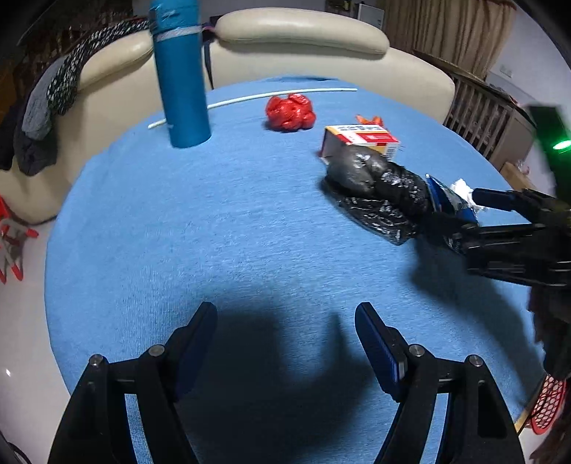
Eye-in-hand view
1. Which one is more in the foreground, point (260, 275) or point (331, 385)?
That's point (331, 385).
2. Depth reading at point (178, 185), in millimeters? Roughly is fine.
About 225 mm from the camera.
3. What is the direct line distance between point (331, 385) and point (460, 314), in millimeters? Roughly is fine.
Looks like 132 mm.
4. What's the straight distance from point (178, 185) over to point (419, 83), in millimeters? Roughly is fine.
~822 mm
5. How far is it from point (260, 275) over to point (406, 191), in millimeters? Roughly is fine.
roughly 150 mm
